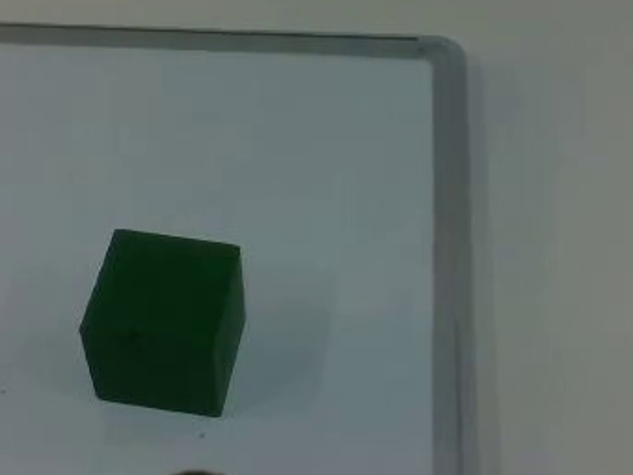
In this image, is the point at (343,403) over 30 centimeters away from the camera? Answer: Yes.
In this image, is the point at (270,30) over 100 centimeters away from the camera? Answer: No.
In this image, is the point at (6,390) over 30 centimeters away from the camera? Answer: Yes.
In this image, is the point at (589,64) over 100 centimeters away from the camera? Answer: No.
In this image, is the point at (512,127) over 27 centimeters away from the camera? Answer: Yes.
